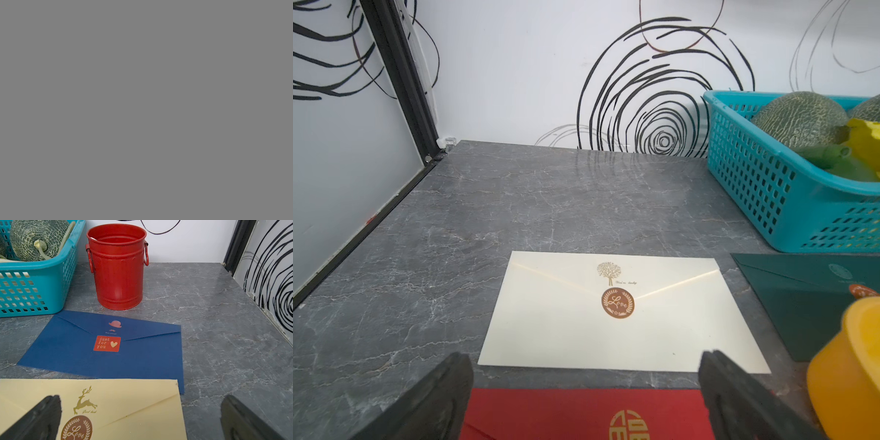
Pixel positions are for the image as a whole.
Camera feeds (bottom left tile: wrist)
Q1. what sideways move puts the gripper in line with the melons near (37, 232)? Measure in mm.
A1. Left by 189 millimetres.

Q2. you're the gripper. is the red bucket near (117, 275) less than 100 millimetres from your fingertips? Answer yes or no.
A2. No.

Q3. quick one: wrist camera frame, up or down for the fingers to point at the melons near (37, 232)
A3. Up.

Q4. Measured only along the gripper's pointing direction, how far away from the fingertips is the melons near (37, 232)? Measure in mm.
A4. Approx. 266 millimetres.

